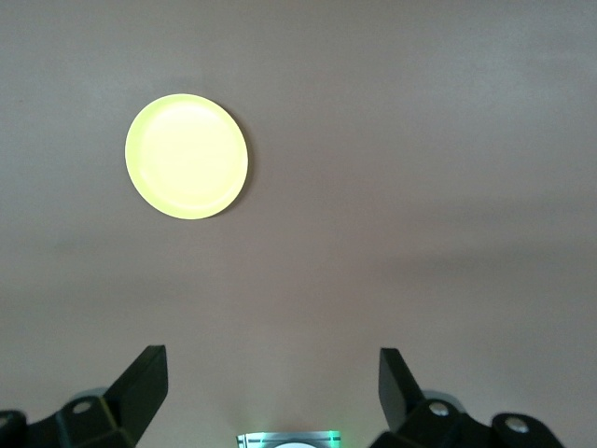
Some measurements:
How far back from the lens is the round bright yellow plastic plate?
Depth: 0.55 m.
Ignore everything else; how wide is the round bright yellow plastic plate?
Around 0.19 m across.
